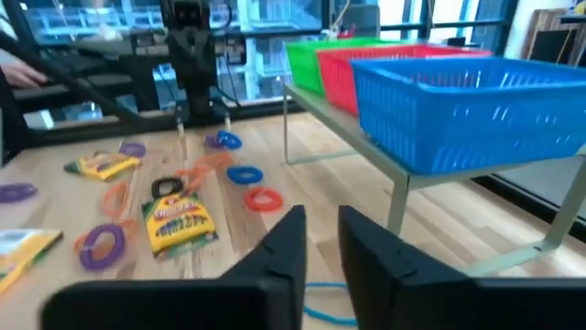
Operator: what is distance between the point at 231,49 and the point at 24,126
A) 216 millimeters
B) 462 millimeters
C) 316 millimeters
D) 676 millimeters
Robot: B)
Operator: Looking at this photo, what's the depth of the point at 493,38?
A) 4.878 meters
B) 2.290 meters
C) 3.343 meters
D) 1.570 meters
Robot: A)
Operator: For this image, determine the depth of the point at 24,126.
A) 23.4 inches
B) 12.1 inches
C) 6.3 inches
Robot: A)
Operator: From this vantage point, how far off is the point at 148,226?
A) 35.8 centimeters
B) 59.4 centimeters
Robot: A)
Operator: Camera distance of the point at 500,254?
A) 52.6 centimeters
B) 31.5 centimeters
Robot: B)
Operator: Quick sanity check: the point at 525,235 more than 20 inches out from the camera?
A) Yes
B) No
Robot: B)
